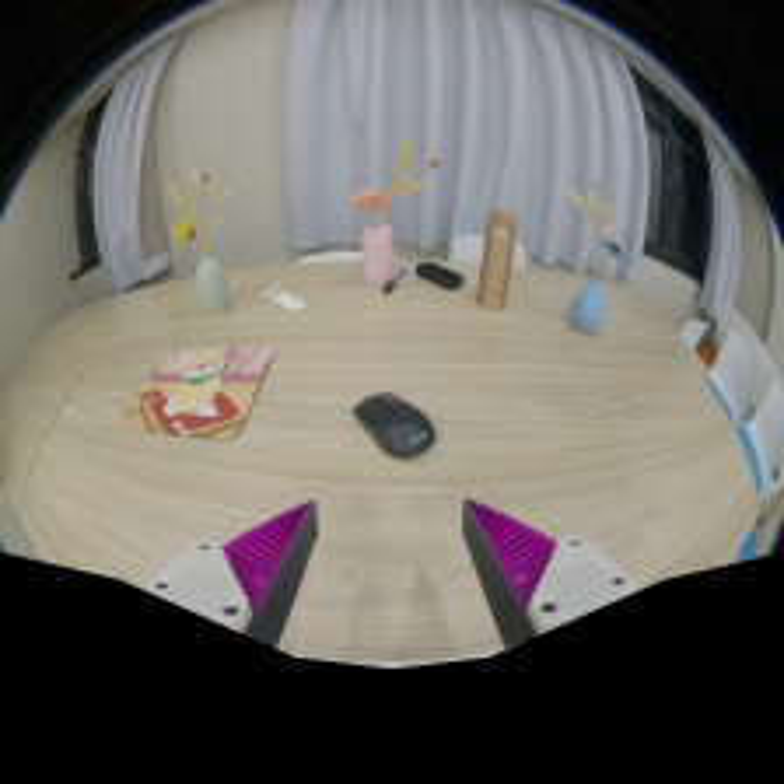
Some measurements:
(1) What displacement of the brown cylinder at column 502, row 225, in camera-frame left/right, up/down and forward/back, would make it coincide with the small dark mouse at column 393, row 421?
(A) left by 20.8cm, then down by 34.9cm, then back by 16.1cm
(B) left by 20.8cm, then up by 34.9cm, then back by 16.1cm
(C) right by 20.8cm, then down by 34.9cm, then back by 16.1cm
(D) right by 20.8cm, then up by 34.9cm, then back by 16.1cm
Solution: A
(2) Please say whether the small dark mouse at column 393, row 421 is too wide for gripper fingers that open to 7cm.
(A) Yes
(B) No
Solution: B
